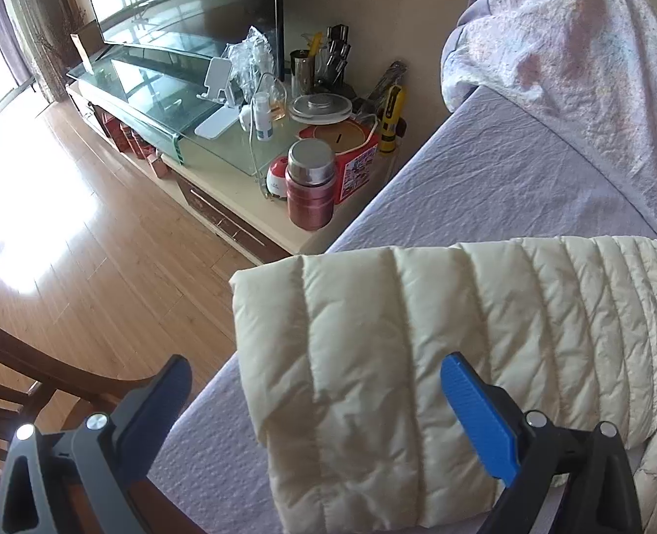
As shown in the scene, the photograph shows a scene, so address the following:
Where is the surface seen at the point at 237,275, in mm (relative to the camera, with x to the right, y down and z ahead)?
(-44, 4, 142)

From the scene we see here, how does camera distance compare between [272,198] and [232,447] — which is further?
[272,198]

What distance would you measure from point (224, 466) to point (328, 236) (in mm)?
536

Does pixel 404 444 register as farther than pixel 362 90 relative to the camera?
No

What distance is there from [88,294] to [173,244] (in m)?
0.427

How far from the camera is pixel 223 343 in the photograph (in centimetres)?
86.5

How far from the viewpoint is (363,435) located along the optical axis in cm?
11.0

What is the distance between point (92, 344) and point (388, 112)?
3.902ft

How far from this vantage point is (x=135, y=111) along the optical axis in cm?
68.7

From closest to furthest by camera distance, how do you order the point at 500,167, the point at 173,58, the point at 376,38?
1. the point at 500,167
2. the point at 376,38
3. the point at 173,58

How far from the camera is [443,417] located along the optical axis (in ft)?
0.378

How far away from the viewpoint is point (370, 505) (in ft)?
0.327

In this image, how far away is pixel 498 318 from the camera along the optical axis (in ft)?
0.446

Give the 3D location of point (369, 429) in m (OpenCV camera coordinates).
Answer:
(0.017, 0.067, 0.111)

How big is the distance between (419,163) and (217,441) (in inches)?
8.42

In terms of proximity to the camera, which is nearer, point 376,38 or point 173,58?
point 376,38

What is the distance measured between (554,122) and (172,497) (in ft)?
1.547

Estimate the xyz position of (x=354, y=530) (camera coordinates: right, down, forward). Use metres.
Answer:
(0.013, 0.116, 0.095)

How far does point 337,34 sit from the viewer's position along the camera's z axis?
534mm

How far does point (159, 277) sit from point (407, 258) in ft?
3.338

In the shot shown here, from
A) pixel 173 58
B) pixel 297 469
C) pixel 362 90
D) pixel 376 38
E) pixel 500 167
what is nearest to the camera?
pixel 297 469

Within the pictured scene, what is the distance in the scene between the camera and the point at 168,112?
66.3 centimetres

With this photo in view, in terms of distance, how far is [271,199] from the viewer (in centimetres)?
63.4
